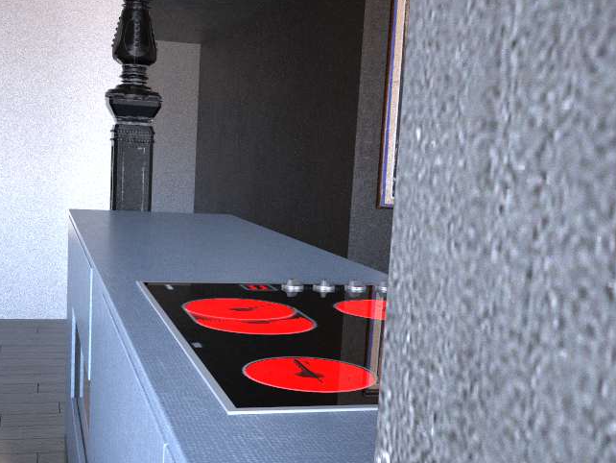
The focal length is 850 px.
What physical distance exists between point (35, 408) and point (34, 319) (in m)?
1.83

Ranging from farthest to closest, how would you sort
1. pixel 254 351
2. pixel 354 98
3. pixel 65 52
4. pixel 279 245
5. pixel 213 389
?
pixel 354 98 > pixel 65 52 > pixel 279 245 > pixel 254 351 > pixel 213 389

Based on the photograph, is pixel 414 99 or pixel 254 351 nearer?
pixel 414 99

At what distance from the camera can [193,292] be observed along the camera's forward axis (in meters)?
1.41

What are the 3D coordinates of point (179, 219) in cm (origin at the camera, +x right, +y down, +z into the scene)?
(-44, -4, 290)

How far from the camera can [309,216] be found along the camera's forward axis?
21.4 ft

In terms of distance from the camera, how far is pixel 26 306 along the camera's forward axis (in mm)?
5109

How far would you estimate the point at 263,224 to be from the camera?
308 inches

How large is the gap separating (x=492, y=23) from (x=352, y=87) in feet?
18.4

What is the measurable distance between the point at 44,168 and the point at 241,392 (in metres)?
4.53

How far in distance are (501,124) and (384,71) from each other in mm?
5572

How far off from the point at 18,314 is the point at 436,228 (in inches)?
206

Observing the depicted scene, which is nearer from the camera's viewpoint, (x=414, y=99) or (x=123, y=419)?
(x=414, y=99)

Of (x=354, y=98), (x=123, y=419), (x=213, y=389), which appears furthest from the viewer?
(x=354, y=98)

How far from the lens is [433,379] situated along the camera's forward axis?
0.73 feet

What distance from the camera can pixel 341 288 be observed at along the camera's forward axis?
1549mm

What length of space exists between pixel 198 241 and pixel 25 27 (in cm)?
327

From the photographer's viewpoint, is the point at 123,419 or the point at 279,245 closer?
the point at 123,419

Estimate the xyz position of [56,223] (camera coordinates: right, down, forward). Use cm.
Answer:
(-153, -5, 512)

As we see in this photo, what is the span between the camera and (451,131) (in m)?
0.22

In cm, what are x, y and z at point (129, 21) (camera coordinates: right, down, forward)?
(-68, -80, 328)

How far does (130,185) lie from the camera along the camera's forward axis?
3.33 metres

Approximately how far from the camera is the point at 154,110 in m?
3.30
